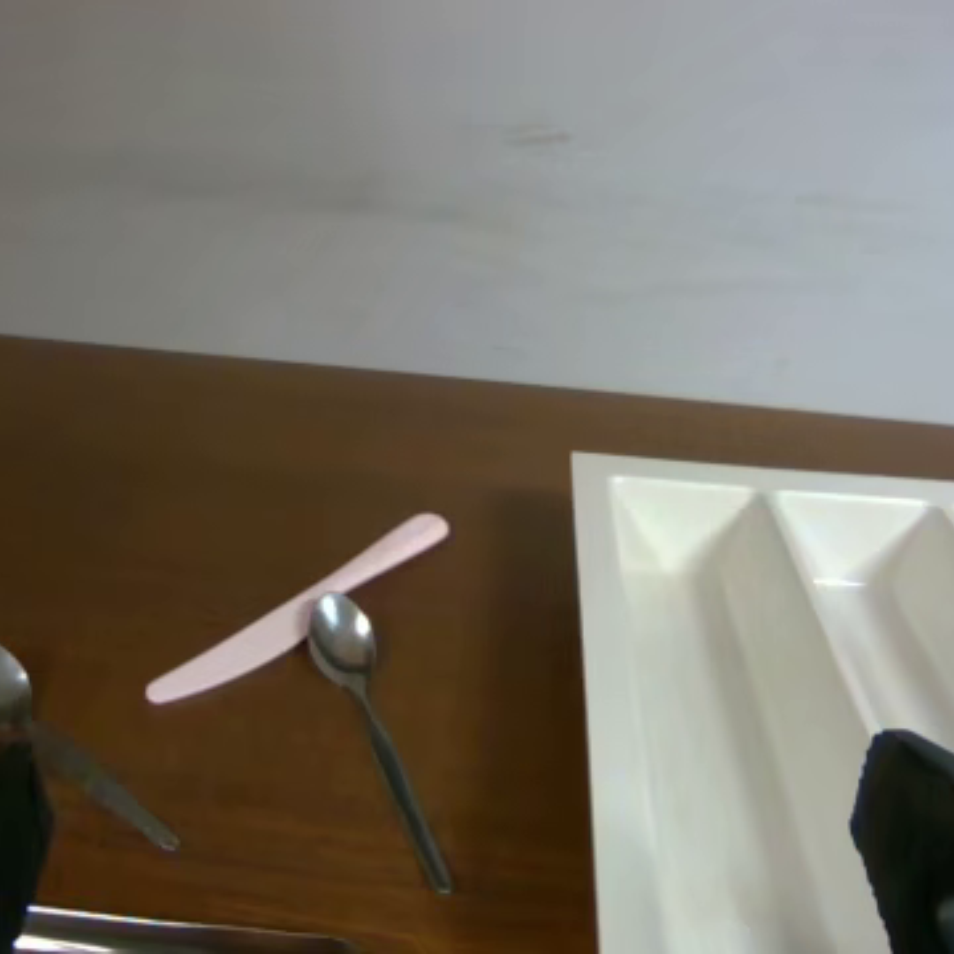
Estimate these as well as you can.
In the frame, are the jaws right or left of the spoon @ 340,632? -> right
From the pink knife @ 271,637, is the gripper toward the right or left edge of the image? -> right
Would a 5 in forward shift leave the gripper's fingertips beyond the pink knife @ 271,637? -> No.
